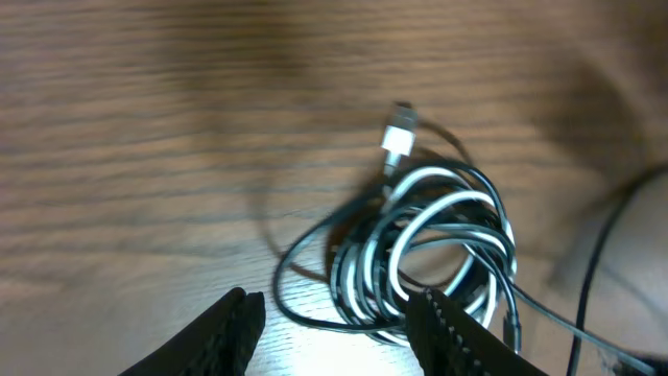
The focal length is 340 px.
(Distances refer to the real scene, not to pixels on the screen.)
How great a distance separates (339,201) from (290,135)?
48 mm

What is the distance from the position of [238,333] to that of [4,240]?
164 mm

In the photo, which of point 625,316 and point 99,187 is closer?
point 99,187

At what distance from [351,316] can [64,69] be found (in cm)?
20.1

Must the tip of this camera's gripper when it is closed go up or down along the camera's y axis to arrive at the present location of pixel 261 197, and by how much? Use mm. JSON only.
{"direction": "up", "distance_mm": 28}

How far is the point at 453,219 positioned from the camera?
0.654ft

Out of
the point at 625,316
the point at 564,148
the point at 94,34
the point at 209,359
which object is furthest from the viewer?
the point at 625,316

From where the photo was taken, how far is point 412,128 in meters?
0.20

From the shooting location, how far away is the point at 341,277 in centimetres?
19.6

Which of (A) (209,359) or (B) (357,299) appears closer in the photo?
(A) (209,359)

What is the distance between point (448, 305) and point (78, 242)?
0.19 m

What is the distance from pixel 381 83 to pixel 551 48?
11.7cm

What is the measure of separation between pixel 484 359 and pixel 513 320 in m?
0.18

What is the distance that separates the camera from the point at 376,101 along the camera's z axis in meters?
0.20

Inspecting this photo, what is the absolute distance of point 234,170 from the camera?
0.19m

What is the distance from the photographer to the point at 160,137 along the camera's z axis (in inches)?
7.02

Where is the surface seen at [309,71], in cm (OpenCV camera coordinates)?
(-1.5, -6.5, 18.9)

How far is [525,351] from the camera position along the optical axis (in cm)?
24.1

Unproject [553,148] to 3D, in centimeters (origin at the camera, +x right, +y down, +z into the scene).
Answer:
(14.5, -2.7, 22.4)

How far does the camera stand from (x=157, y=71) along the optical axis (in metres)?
0.17

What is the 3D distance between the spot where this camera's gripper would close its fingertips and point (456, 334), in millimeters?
35

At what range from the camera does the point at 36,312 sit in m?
0.18

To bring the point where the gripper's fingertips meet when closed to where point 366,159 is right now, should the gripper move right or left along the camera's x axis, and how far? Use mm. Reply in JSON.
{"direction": "right", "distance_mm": 19}

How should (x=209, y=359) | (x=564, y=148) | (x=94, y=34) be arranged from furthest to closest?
1. (x=564, y=148)
2. (x=94, y=34)
3. (x=209, y=359)

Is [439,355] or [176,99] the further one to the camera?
[176,99]

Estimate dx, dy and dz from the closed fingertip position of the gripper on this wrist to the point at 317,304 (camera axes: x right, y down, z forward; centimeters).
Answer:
(-1.0, 3.7, 11.1)

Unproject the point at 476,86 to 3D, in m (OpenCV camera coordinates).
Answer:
(0.087, -0.063, 0.208)
